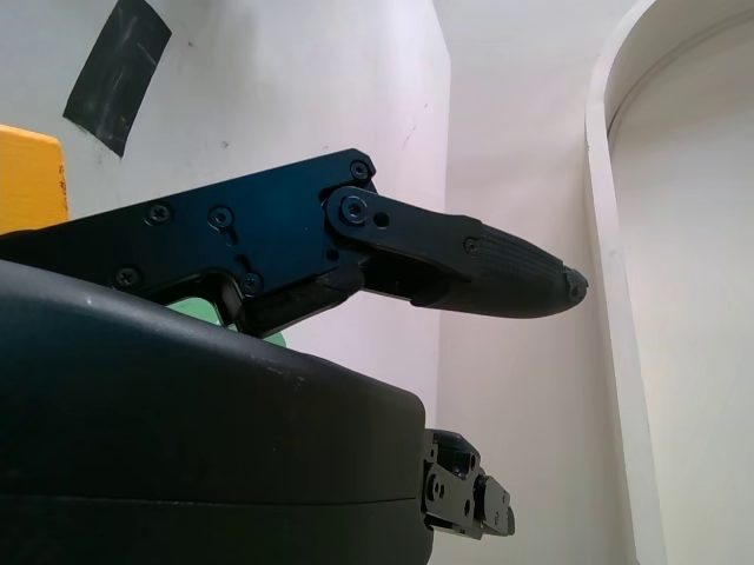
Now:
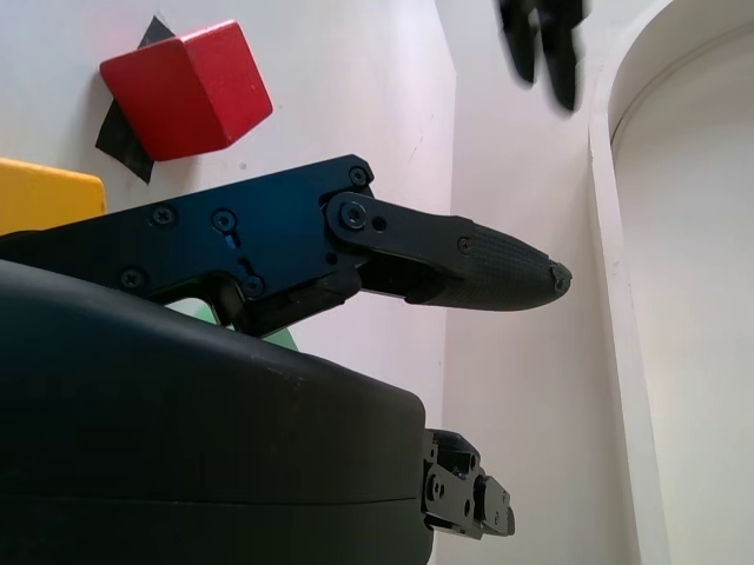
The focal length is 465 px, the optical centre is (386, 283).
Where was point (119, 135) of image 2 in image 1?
[90, 106]
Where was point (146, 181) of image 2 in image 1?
[119, 155]
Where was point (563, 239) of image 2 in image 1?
[559, 230]
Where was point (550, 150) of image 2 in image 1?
[546, 140]
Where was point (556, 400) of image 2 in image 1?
[552, 392]
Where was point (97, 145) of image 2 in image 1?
[64, 114]
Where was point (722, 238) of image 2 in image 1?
[720, 228]
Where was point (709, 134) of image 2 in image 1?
[707, 124]
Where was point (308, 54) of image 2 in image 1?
[296, 34]
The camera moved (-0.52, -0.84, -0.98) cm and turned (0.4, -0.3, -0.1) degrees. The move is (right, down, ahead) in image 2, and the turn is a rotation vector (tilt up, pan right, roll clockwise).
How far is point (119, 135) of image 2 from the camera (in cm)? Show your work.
Same point in image 1: (90, 106)
Lens distortion: small
Corrected for the turn = (90, 106) rotated by (-0.4, 0.3, 0.1) degrees = (94, 110)
Parallax in x = 94 - 119 = -25 px
Pixels from centre = 94 - 386 = -292 px
Depth = (focal length * move right - pixels from centre * move ahead) / parallax = (465 * (-0.52) - (-292) * (-0.98)) / (-25) = (-241.8 - 286.16) / (-25) = -527.96 / (-25) = 21.1 cm
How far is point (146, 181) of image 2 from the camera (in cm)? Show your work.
Same point in image 1: (119, 155)
Lens distortion: small
Corrected for the turn = (119, 155) rotated by (-0.4, 0.3, 0.1) degrees = (123, 158)
Parallax in x = 123 - 146 = -23 px
Pixels from centre = 123 - 386 = -263 px
Depth = (focal length * move right - pixels from centre * move ahead) / parallax = (465 * (-0.52) - (-263) * (-0.98)) / (-23) = (-241.8 - 257.74) / (-23) = -499.54 / (-23) = 21.7 cm
